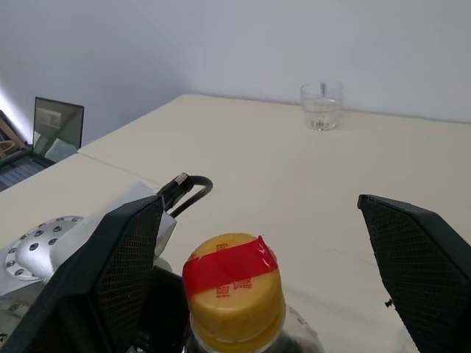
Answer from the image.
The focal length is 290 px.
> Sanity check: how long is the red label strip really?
1.2 inches
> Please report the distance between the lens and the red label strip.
3.6 inches
